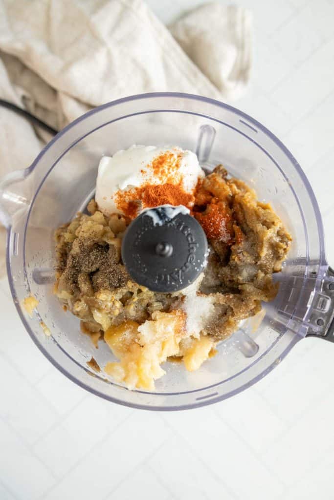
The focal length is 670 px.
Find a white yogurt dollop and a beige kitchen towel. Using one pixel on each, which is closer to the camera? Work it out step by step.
White yogurt dollop: at (144, 172), depth ≈ 43.8 cm
Beige kitchen towel: at (218, 45), depth ≈ 51.0 cm
Compare the depths: 43.8 < 51.0
Answer: white yogurt dollop
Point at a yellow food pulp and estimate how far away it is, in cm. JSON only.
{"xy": [153, 348], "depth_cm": 41.0}
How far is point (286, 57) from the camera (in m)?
0.52
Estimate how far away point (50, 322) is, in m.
0.46
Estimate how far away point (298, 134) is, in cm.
52.0
